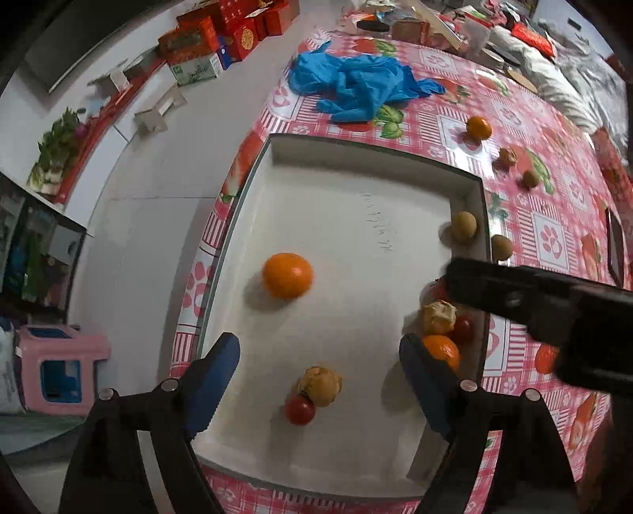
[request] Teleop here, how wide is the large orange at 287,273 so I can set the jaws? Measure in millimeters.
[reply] Around 36 millimeters.
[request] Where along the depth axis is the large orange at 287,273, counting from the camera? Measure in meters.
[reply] Around 0.166 meters.
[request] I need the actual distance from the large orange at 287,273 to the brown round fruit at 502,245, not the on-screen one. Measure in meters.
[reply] Around 0.195 meters.
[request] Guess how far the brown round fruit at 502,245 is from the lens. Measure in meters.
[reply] Around 0.181 meters.
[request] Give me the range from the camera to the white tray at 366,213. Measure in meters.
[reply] Around 0.210 meters.
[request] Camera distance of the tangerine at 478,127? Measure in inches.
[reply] Around 8.6 inches.
